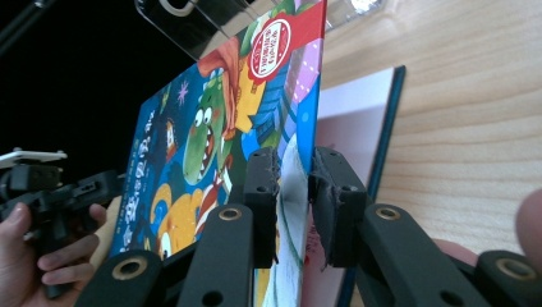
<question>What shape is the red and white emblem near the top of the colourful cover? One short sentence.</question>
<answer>The emblem is round.</answer>
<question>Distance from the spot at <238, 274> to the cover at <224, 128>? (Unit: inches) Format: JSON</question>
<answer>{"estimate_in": 5.1}</answer>
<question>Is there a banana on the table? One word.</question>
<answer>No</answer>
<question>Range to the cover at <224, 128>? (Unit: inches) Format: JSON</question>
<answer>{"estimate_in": 6.8}</answer>
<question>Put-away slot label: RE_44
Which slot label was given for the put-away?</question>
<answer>RE_44</answer>
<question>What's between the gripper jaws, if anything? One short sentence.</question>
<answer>The gripper jaws are at the edge of a colourful illustrated book.</answer>
